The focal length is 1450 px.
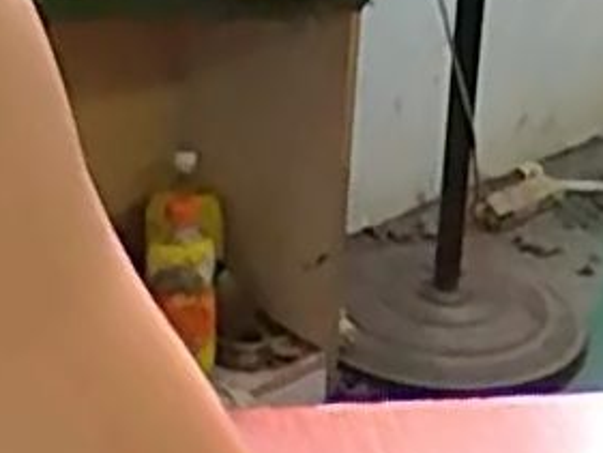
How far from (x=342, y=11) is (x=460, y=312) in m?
0.568

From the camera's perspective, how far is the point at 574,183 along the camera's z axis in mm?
2758

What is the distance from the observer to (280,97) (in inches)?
67.19

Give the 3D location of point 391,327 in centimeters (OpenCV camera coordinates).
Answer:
(13.0, 14.6, 209.1)

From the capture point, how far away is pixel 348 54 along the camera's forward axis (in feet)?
5.811

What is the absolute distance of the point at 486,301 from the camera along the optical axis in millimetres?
2112

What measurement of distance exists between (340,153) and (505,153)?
1.061 meters

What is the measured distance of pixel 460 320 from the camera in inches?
81.95

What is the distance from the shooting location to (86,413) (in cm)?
27.5

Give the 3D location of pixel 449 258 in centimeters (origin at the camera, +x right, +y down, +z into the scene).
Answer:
(22.0, 4.8, 215.1)

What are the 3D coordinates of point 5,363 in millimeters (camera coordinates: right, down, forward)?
(-52, 24, 264)

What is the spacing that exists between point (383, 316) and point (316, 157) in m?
0.396

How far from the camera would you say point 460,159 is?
2.045 meters

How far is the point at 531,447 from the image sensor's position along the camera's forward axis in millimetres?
901

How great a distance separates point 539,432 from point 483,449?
0.145ft

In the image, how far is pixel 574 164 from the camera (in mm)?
2783
